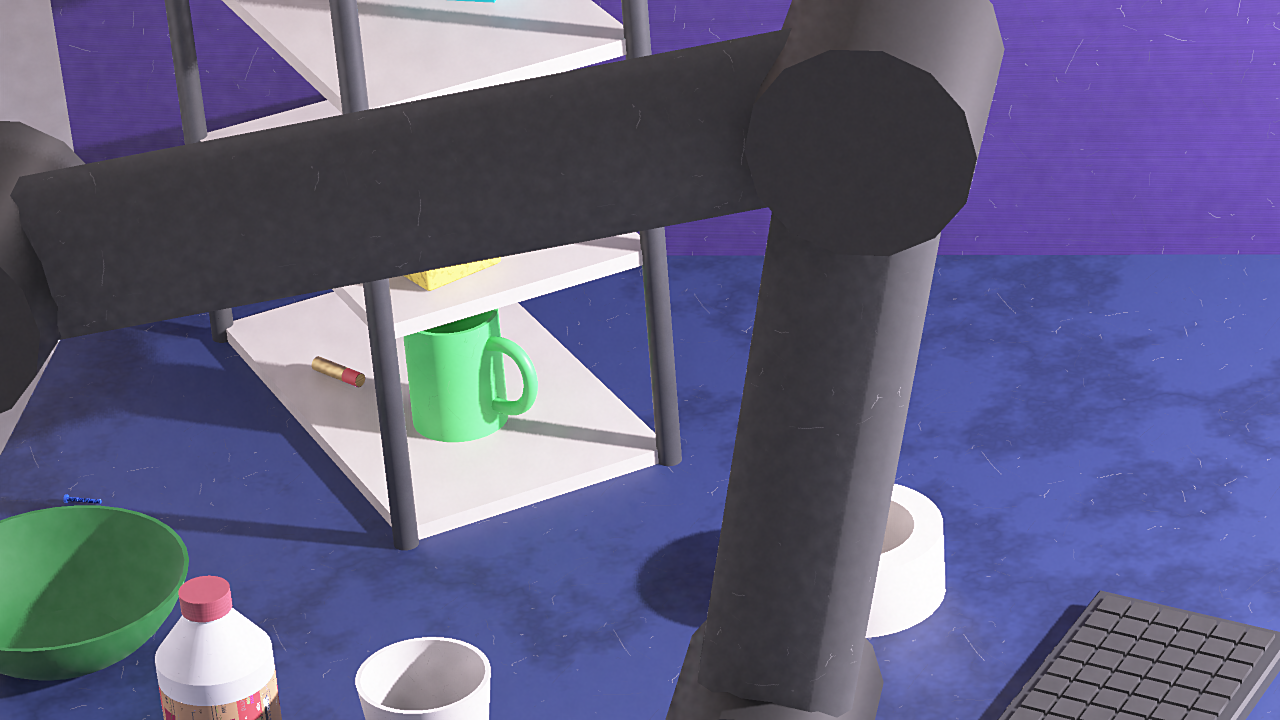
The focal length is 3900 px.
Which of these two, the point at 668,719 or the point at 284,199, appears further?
the point at 668,719

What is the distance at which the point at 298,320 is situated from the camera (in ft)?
9.314

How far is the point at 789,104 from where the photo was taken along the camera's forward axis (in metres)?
1.766

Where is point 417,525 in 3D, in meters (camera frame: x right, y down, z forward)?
(-0.147, 0.109, 2.580)

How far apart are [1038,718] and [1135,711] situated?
0.058m

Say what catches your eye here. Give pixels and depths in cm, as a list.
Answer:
- bottle (215,660): 227.2 cm
- bowl (83,588): 254.3 cm

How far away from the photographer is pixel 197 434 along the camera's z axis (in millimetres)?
2727

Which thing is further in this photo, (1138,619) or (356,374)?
(356,374)

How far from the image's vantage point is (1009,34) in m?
2.789

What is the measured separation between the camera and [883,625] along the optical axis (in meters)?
2.444

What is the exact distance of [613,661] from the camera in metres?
2.443

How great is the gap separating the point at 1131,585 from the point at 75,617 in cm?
67.9

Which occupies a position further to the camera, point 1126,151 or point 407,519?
point 1126,151

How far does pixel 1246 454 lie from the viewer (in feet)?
8.549

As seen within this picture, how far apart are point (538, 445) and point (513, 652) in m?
0.236

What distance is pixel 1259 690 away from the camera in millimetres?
2351

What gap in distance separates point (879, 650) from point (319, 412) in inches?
19.37

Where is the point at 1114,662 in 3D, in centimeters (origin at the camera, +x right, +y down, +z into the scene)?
(28.9, 18.4, 237.4)
